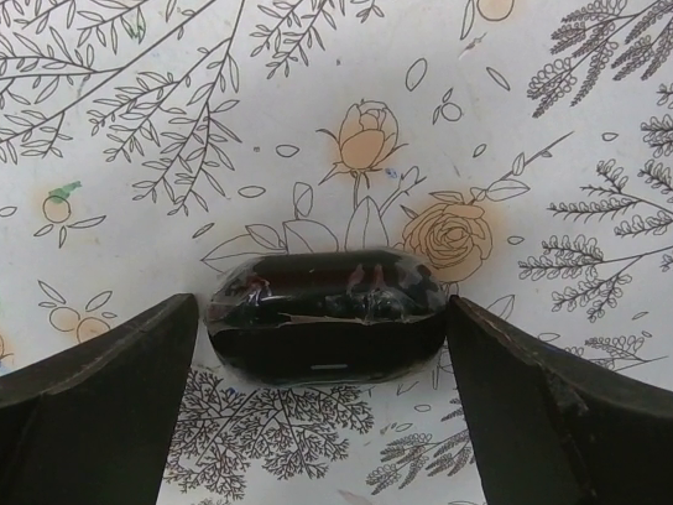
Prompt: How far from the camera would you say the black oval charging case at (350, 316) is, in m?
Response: ~0.130 m.

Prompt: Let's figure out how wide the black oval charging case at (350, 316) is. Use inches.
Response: ~1.4 in.

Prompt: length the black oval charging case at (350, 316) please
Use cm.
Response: ~6.6 cm.

